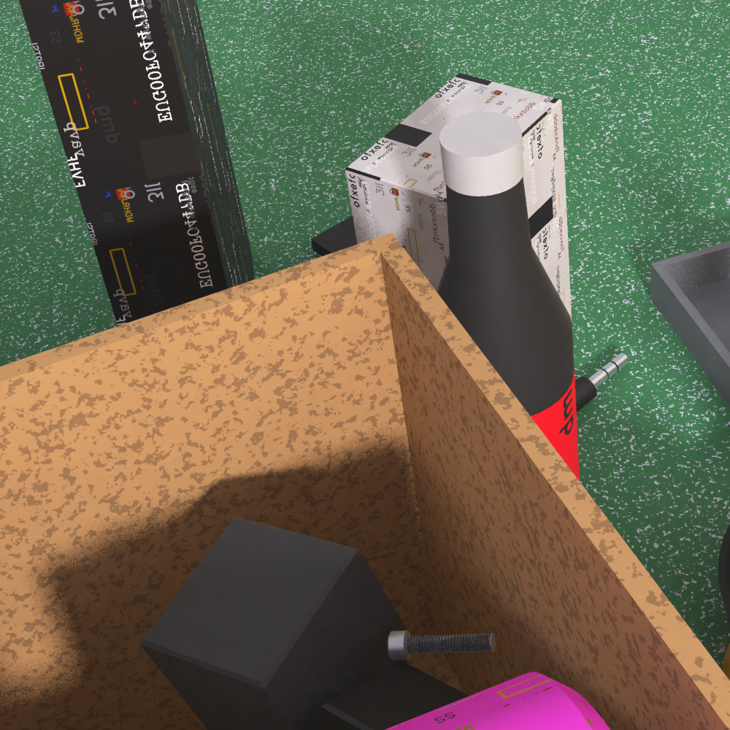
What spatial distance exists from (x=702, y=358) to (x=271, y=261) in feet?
0.875

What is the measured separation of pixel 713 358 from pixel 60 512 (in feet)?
1.199

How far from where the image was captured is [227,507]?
562 millimetres

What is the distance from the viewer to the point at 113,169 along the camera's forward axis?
63.6 cm

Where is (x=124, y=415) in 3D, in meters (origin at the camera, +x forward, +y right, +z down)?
(0.517, -0.083, 0.017)

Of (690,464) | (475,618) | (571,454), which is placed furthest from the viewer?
(690,464)

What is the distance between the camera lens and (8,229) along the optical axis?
3.133ft

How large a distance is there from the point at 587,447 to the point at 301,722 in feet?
1.027

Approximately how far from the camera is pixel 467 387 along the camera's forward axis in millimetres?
471

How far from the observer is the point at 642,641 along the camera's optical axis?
0.395 metres

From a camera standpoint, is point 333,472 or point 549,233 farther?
point 549,233

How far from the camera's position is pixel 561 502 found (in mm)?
419

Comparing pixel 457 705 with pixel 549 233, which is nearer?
pixel 457 705

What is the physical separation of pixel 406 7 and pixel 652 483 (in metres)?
0.519

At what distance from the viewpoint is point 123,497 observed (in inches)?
21.22

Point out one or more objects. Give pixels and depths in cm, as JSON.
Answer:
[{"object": "bolt", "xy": [439, 644], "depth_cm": 47.1}]

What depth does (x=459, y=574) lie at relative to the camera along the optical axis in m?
0.571

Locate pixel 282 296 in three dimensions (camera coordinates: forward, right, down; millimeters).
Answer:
(513, -28, -24)
